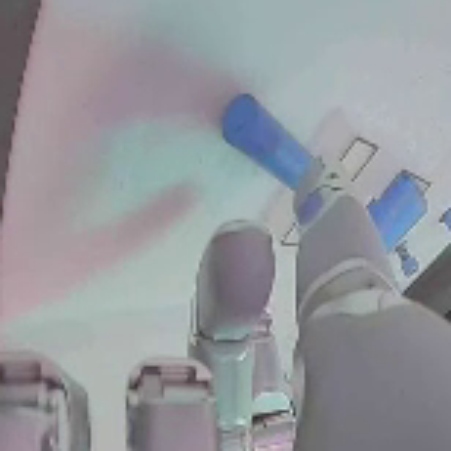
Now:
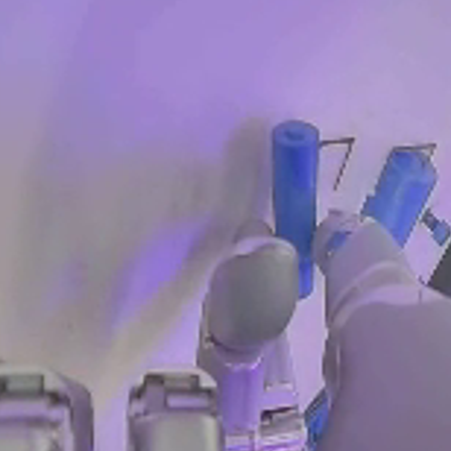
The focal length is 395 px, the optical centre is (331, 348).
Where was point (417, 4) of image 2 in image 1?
[450, 68]
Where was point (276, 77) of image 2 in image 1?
[345, 72]
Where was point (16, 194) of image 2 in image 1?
[149, 44]
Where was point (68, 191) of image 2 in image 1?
[183, 68]
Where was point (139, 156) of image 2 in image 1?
[239, 74]
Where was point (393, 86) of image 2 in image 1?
[414, 122]
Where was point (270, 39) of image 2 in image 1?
[353, 42]
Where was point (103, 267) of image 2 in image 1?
[173, 148]
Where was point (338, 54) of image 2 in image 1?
[388, 77]
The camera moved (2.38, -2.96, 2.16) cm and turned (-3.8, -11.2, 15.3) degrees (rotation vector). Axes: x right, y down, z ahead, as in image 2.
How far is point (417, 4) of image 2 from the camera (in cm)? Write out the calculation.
In image 1: (450, 68)
Lens distortion: too large to triangulate
Estimated depth ≈ 12.8 cm
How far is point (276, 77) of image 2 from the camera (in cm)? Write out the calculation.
In image 1: (345, 72)
Lens distortion: too large to triangulate
Estimated depth ≈ 10.7 cm
